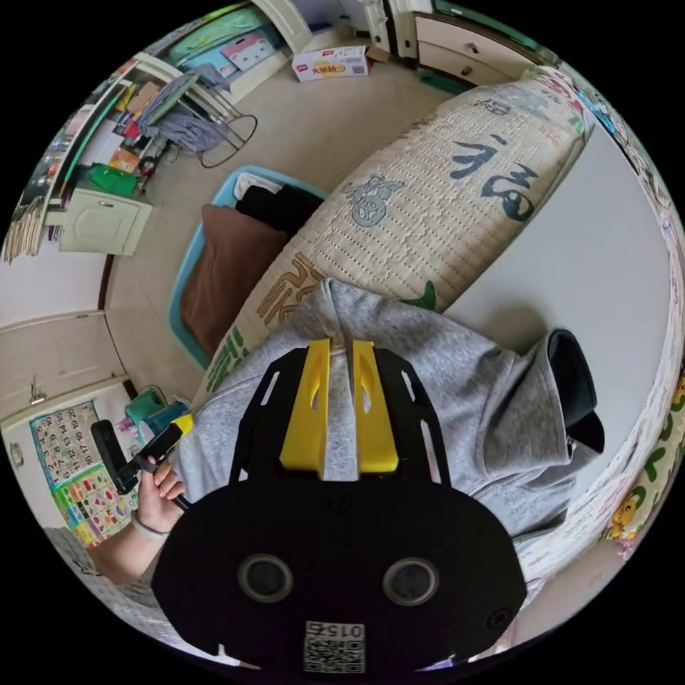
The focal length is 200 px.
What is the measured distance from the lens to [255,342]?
19.8 centimetres

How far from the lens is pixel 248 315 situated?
20.3 centimetres

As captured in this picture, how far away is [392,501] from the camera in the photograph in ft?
0.144

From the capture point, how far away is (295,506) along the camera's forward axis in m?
0.043

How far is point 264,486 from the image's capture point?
0.154ft

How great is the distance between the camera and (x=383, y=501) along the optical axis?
1.75 inches

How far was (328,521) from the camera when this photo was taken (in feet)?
0.131

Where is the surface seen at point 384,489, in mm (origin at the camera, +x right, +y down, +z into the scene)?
(11, 40, 47)

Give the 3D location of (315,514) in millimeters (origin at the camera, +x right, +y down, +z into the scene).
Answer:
(-8, 43, 41)

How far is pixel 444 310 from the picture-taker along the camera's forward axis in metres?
0.150

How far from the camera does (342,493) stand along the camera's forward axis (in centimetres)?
4.7

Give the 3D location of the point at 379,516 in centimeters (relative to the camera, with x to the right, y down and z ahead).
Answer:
(0.9, 4.4, 4.1)
